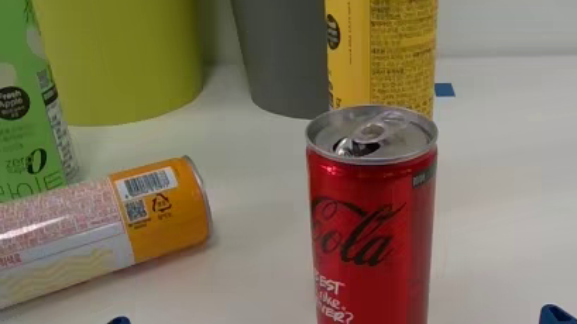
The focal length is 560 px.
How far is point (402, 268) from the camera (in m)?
0.222
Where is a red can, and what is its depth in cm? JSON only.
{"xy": [373, 189], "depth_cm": 20.1}
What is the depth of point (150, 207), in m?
0.294
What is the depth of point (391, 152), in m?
0.206
